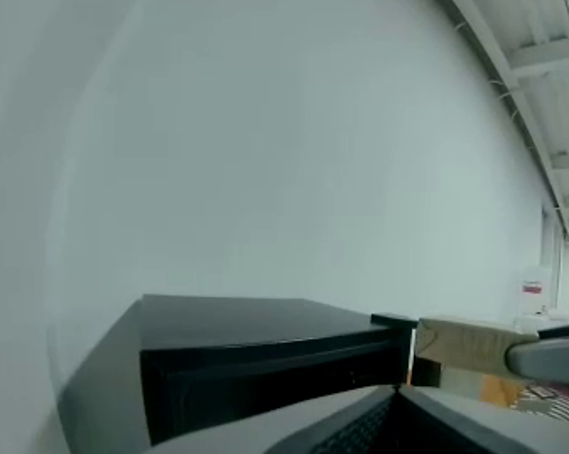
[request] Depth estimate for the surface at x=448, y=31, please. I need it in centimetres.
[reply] 114.3 centimetres.
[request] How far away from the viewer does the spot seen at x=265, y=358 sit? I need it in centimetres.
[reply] 25.3 centimetres.
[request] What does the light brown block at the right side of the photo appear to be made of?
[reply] Wood or cardboard
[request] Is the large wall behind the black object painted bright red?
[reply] No, the wall is a pale, whitish colour.
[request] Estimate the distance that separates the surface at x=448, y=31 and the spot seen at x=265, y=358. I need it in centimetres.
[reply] 184.4 centimetres.
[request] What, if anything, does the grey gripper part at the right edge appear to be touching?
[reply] It appears to be touching a light brown block.
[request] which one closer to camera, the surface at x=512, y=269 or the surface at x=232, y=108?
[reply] The surface at x=232, y=108.
